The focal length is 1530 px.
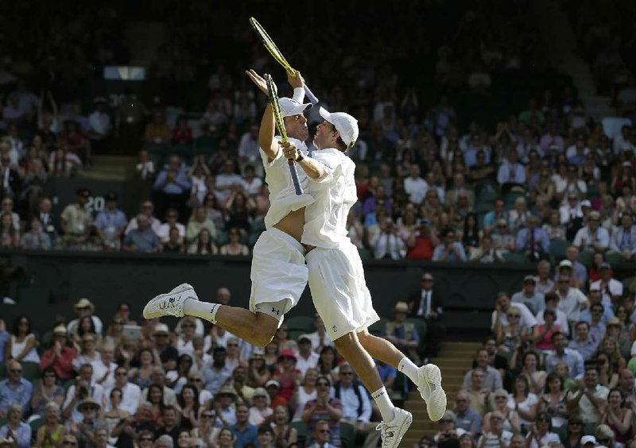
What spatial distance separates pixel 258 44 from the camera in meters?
24.7

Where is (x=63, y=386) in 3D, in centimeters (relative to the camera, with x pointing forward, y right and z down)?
(1669, -277, 177)

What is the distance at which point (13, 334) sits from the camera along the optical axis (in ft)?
57.2

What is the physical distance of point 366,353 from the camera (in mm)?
10914

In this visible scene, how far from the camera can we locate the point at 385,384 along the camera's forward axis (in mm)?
16719

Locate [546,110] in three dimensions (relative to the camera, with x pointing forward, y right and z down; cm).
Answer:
(2300, 343, -171)

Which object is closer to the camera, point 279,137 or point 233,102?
point 279,137

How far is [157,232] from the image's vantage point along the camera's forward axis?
1958 centimetres

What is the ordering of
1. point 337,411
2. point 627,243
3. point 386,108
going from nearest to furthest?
point 337,411 < point 627,243 < point 386,108

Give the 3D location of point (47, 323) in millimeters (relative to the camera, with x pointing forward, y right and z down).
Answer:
(18344, -3239, 1194)

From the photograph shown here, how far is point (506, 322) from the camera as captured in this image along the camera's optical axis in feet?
57.5

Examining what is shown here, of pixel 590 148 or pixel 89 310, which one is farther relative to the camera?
pixel 590 148

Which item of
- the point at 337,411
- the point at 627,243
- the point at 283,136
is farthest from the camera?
the point at 627,243

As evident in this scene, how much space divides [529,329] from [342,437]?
2857 millimetres

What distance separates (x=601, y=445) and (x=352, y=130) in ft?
19.7

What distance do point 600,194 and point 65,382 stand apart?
24.9 feet

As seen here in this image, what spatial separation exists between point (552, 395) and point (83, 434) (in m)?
4.92

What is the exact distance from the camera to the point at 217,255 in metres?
18.9

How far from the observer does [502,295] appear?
17.7m

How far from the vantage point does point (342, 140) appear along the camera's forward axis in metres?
10.8

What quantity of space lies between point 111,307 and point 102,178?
3.57 metres

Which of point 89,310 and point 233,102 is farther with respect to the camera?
point 233,102

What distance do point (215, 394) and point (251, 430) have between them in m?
0.96
